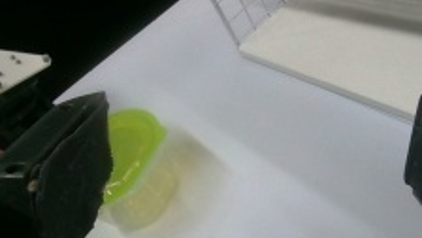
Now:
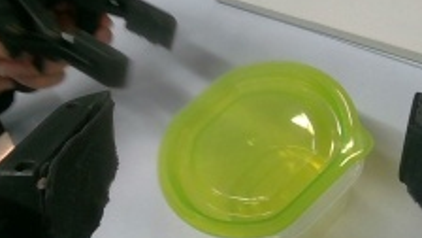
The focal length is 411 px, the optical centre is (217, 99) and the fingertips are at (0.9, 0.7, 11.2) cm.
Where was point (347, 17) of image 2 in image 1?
[366, 83]
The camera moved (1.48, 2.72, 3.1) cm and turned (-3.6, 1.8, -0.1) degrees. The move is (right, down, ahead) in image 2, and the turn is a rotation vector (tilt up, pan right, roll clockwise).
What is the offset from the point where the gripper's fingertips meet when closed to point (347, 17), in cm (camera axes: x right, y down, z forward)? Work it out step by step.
Same point in image 1: (366, 83)
Lens distortion: small
Corrected for the turn = (366, 83) rotated by (3.6, -1.8, 0.1) degrees = (352, 58)
Shift in y = 58 - 17 = 41 px
Pixels from centre = 58 - 99 = -41 px
Depth = (focal length * move down - pixels from centre * move ahead) / shift = (411 * 2.72 - (-41) * 3.1) / 41 = (1117.92 - (-127.1)) / 41 = 1245.02 / 41 = 30.4 cm
Right of the camera = (x - centre x) * depth / focal length = (347 - 217) * 30.4 / 411 = 9.6 cm
Down from the camera = (y - centre y) * depth / focal length = (17 - 99) * 30.4 / 411 = -6.1 cm
Offset = (right, down, depth) - fingertips = (9.6, -6.1, 30.4) - (0.9, 0.7, 11.2) = (8.7, -6.8, 19.2) cm
Would the fingertips close on that exact spot? no
